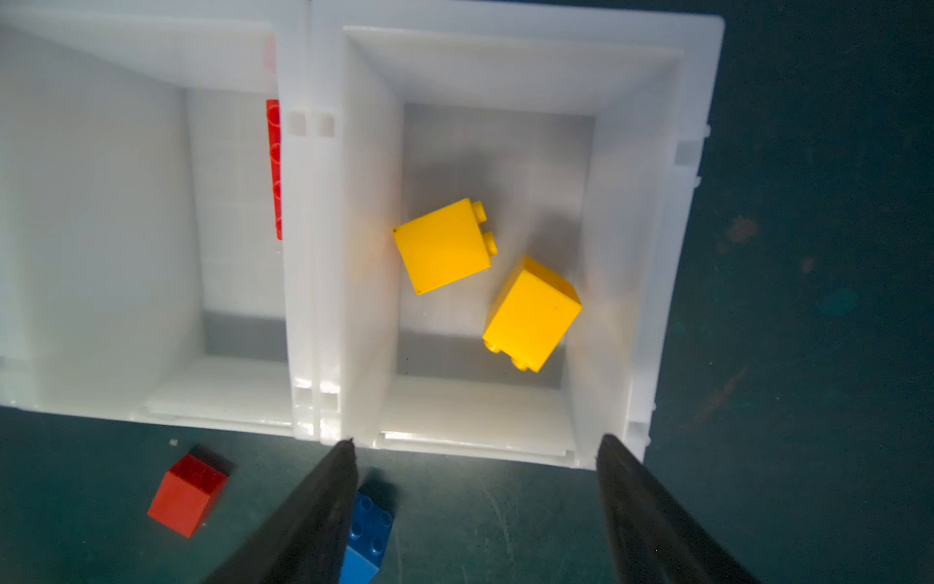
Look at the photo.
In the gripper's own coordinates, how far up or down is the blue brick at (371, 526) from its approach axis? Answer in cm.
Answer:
It's 14.2 cm down.
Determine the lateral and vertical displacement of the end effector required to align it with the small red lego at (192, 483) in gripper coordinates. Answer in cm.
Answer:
Go 17.7 cm left and 12.3 cm down.
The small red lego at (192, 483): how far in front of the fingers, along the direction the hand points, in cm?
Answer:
Roughly 7.3 cm.
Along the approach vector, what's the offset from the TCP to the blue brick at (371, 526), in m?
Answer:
Close to 0.058 m.
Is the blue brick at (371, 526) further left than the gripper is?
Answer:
yes
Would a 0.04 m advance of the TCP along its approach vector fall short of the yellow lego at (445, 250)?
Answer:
yes
